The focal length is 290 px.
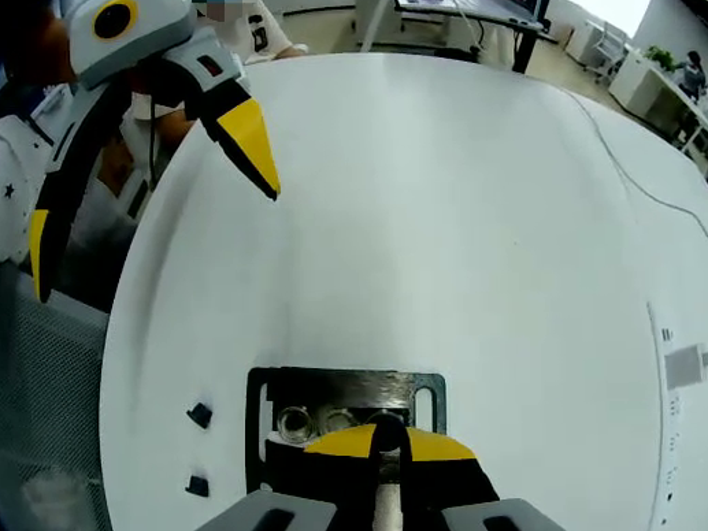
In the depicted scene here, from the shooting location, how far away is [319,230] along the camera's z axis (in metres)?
0.240

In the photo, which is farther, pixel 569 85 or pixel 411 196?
pixel 569 85

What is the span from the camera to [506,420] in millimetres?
163

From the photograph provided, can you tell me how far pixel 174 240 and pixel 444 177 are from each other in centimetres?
27.0

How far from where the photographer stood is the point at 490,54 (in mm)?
1351

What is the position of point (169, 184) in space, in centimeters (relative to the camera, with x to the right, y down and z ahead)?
(-22.1, -10.0, 28.7)

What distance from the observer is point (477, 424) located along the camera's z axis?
0.165 metres

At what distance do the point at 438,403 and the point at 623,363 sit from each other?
18.8cm

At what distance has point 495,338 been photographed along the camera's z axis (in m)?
0.191

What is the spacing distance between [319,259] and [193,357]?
0.130m

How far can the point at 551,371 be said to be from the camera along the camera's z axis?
17.5cm

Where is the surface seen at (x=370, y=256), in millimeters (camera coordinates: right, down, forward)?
(13, -7, 227)

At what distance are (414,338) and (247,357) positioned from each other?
0.122 meters

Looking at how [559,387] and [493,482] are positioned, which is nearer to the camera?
[493,482]

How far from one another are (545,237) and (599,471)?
0.732ft

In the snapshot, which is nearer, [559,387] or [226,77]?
[226,77]

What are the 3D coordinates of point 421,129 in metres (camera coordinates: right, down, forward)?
(0.072, -0.154, 0.295)

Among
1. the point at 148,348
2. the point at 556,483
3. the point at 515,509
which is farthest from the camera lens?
the point at 148,348

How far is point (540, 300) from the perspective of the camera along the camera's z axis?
0.202 metres

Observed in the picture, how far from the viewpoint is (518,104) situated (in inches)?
12.96

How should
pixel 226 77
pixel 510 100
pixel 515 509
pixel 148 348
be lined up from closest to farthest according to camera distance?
pixel 515 509, pixel 226 77, pixel 148 348, pixel 510 100

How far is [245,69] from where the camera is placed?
1.350 feet

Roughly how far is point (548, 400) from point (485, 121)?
317mm
